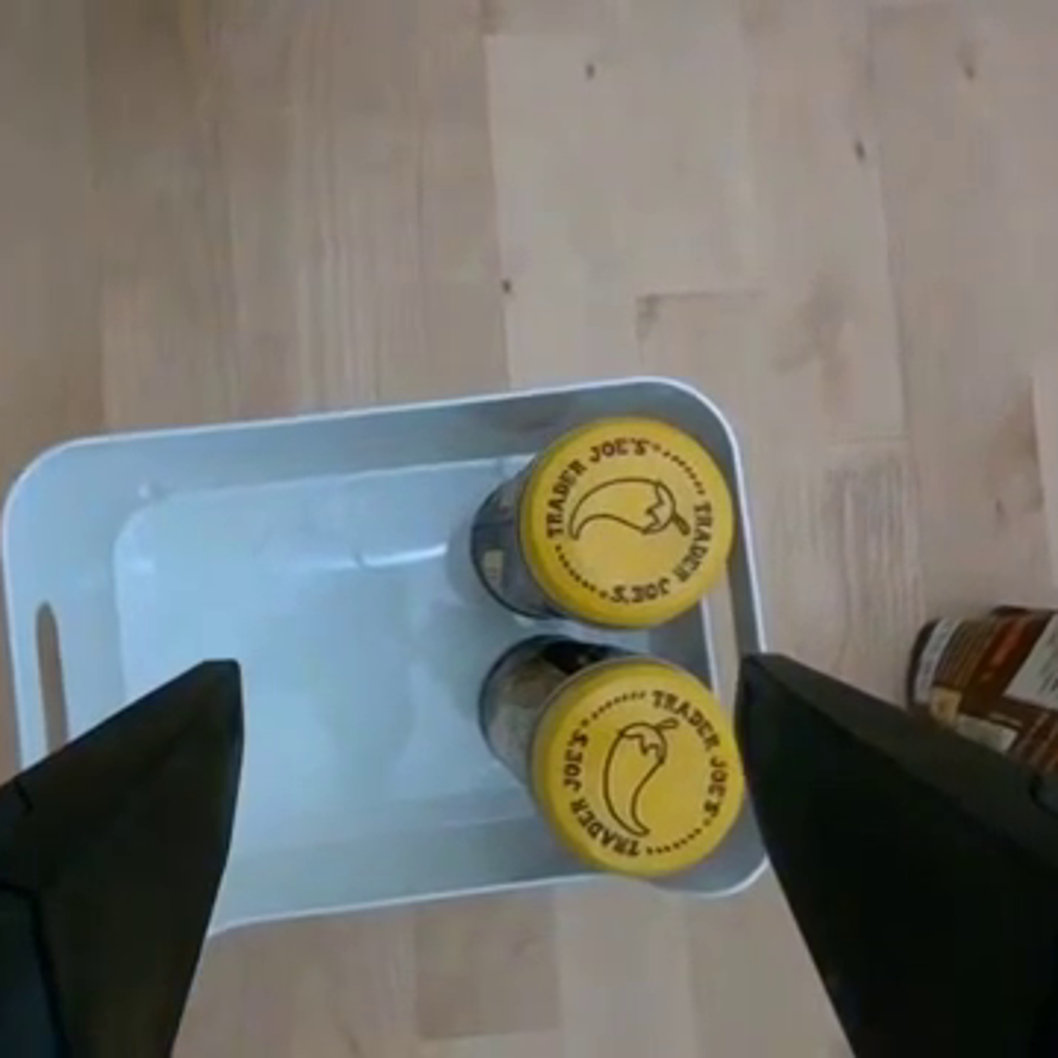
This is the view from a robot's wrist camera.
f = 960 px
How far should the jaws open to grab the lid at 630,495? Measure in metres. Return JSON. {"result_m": 0.047}
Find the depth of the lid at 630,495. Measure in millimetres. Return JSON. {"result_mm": 217}
